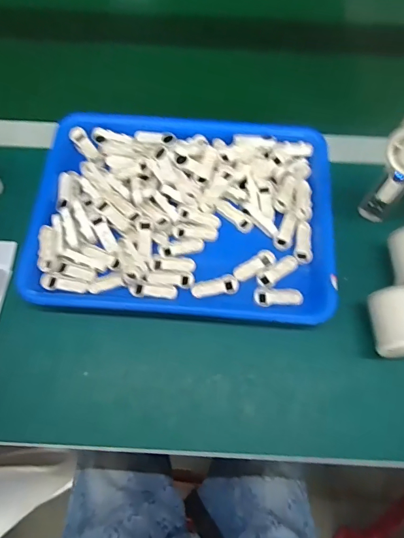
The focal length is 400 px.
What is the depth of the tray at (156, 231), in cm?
46.0
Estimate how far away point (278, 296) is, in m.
0.42
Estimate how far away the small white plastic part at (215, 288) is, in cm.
43.4
